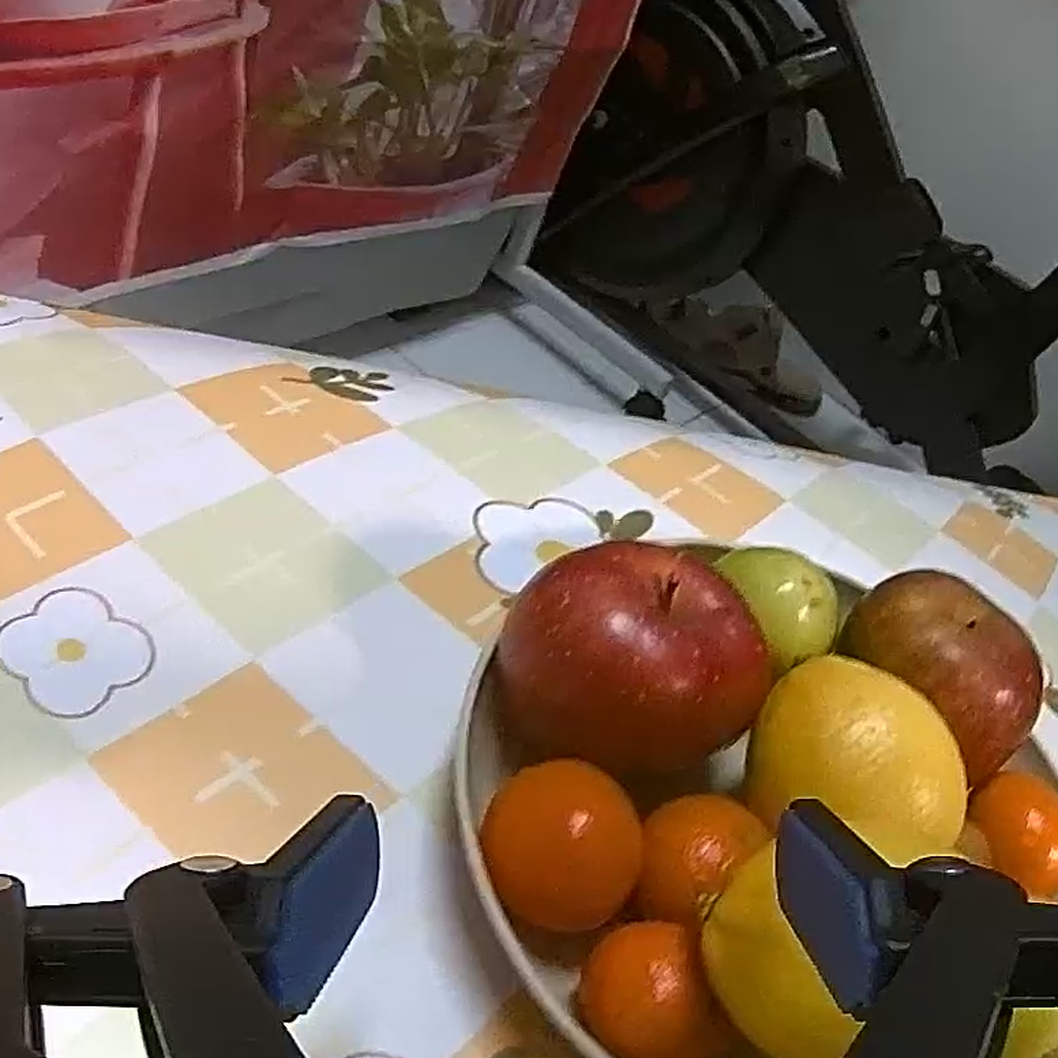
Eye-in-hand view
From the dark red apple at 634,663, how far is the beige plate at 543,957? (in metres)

Roughly 0.069 metres.

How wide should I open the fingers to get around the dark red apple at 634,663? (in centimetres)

6.7 centimetres wide.

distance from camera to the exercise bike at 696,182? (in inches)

About 47.3 inches from the camera.

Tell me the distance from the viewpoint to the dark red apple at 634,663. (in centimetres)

It's roughly 22.9 centimetres from the lens.

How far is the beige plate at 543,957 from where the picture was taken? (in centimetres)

Roughly 21.2 centimetres.

